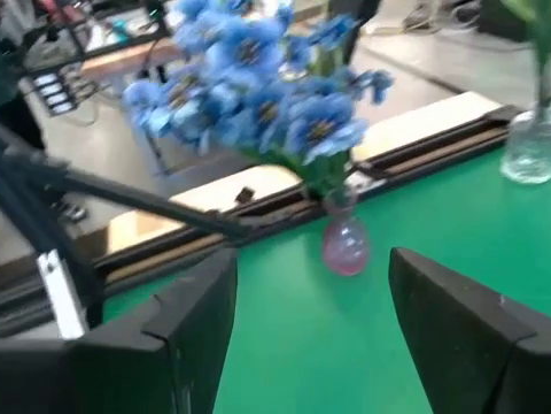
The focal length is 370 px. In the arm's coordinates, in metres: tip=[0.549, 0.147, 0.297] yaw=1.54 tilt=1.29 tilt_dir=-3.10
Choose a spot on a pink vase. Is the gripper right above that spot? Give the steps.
Pink vase: pixel (344, 248)
Where the gripper would land: below the picture
Gap right in the picture ≈ 0.015 m
Gap up in the picture ≈ 0.239 m
Picture right, in the arm's axes = (cos(yaw), sin(yaw)) = (cos(1.54), sin(1.54)) = (0.031, 1.000)
Picture up, in the arm's axes = (-sin(yaw), cos(yaw)) = (-1.000, 0.031)
Move = gap right × picture right + gap up × picture up = 0.015 × (0.031, 1.000) + 0.239 × (-1.000, 0.031) = (-0.239, 0.022) m
Target = tip + move = (0.549, 0.147) + (-0.239, 0.022) = (0.310, 0.169) m
Distance to move = √((-0.239)² + 0.022²) = 0.240 m
Lined up (within 0.02 m)? 0.240 ≥ 0.02, so no
